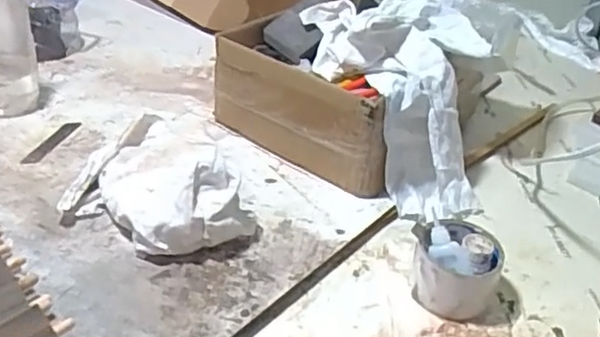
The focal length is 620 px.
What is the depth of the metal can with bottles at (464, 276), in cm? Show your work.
Endpoints: (458, 219), (458, 320)
Actual span ~ 9.9 cm
Apparent span = 320 - 219 = 101 px
Distance = focal length * actual span / apparent span = 620 * 9.9 / 101 = 60.8 cm
